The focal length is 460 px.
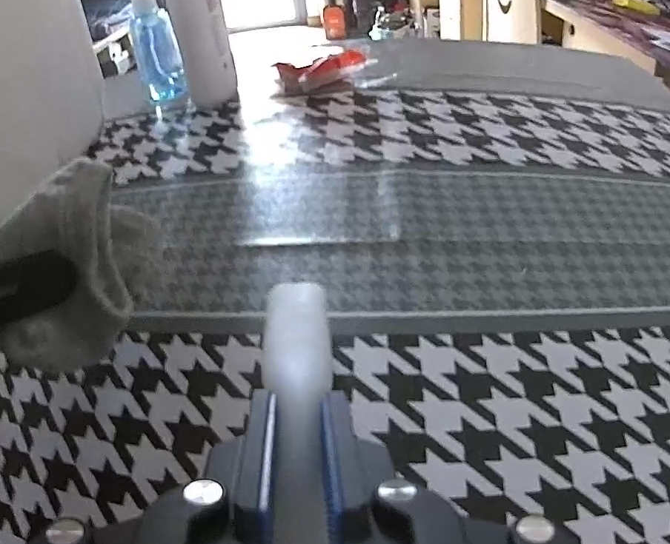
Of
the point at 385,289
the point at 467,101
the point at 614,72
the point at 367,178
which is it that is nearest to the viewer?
the point at 385,289

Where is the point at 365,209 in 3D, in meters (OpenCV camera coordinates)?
(0.016, -0.032, 0.228)

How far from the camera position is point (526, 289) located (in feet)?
0.596

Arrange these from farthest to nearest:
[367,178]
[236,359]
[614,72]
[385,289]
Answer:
[614,72] > [367,178] > [385,289] > [236,359]

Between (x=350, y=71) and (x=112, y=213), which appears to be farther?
(x=350, y=71)

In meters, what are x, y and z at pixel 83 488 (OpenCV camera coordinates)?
(-0.087, 0.076, 0.128)

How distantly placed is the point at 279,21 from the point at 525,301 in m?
3.999

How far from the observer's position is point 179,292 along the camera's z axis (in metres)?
0.195

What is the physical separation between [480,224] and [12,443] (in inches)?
9.19

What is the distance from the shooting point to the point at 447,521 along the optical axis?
0.225 ft

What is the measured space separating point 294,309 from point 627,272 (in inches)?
6.21

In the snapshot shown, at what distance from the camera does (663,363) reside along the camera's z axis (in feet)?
0.482

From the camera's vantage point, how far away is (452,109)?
0.313m

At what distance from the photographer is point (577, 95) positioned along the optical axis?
0.338 metres

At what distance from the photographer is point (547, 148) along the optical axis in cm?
26.7

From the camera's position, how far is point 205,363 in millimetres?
167

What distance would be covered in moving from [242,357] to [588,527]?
0.138m

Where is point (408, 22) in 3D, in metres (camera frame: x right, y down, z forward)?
(0.429, -1.376, 2.220)

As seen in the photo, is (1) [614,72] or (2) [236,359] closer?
(2) [236,359]

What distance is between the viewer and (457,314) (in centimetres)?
17.6

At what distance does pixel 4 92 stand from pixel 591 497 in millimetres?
368

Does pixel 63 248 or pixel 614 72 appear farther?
pixel 614 72

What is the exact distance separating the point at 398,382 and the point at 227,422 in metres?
0.061
